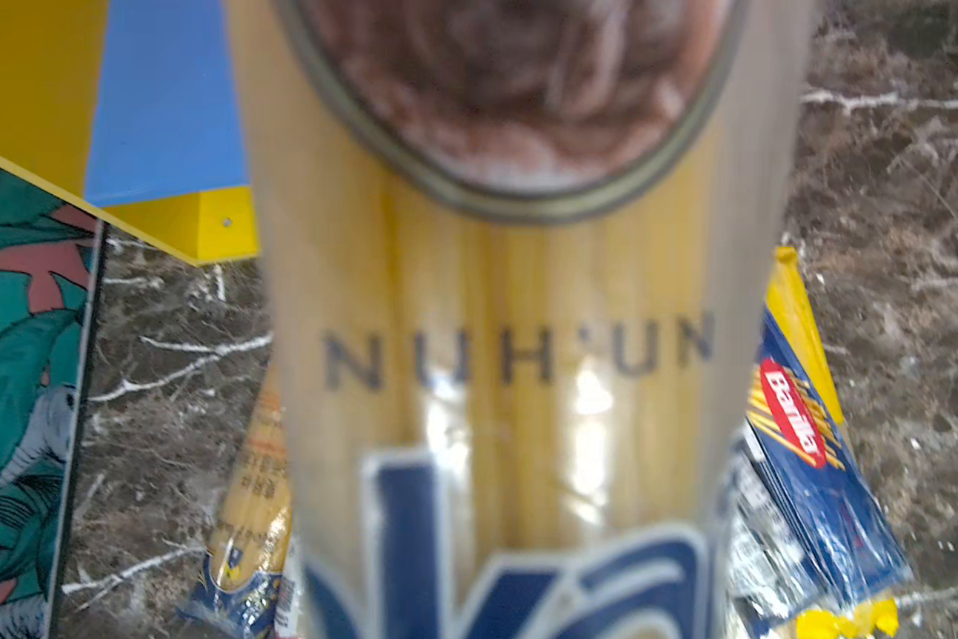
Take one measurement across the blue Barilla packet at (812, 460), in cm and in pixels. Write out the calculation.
True span ≈ 7.5 cm
Edges: (767, 487), (845, 442)
Apparent span = √((845 − 767)² + (487 − 442)²) = 90 px
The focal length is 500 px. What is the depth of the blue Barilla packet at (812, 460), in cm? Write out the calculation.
Distance = focal length × true span / apparent span = 500 × 7.5 / 90 = 41.7 cm
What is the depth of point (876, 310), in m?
0.480
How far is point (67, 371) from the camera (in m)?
0.545
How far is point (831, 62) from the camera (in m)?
0.555
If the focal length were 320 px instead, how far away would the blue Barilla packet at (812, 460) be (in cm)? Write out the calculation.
Distance = focal length × true span / apparent span = 320 × 7.5 / 90 = 26.7 cm
